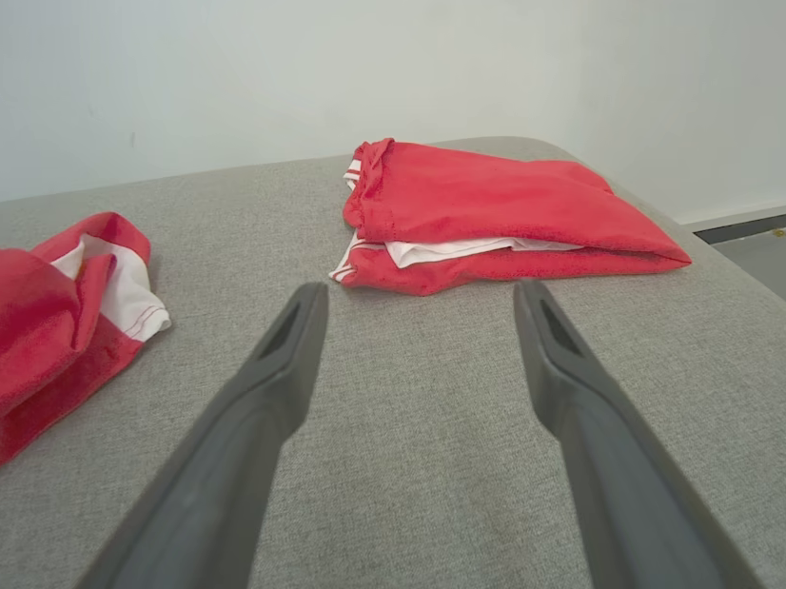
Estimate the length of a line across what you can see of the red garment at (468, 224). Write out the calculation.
Actual size: about 22.6 cm
Opposite edges: (343, 209), (683, 250)
Size in pixels = sqrt((683 - 343)^2 + (250 - 209)^2) = 342 px
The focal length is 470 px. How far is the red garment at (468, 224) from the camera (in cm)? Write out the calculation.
Distance from the camera = focal length * actual size / size in pixels = 470 * 22.6 / 342 = 31.1 cm
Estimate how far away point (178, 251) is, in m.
0.307
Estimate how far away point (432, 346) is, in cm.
24.2
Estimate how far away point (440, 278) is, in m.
0.270
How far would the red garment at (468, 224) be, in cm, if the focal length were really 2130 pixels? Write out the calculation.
Distance from the camera = focal length * actual size / size in pixels = 2130 * 22.6 / 342 = 140.8 cm
